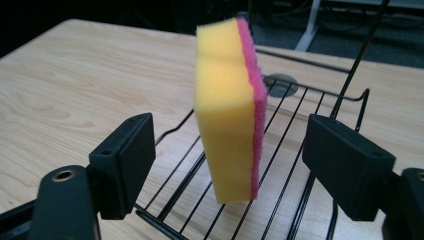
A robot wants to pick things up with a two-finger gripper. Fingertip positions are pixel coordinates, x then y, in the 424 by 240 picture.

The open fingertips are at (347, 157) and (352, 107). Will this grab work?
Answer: No

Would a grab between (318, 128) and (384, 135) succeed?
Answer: Yes

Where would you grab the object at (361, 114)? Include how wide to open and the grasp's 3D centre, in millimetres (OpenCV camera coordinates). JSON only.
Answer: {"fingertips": [[336, 129], [364, 135]], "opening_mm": 23, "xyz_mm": [129, 12, 202]}

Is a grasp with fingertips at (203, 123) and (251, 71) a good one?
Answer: No

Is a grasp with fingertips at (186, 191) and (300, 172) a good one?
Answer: No

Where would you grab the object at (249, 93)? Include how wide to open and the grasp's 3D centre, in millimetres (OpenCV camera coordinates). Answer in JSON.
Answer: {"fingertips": [[185, 103], [274, 94]], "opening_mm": 52, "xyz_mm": [10, -12, 128]}

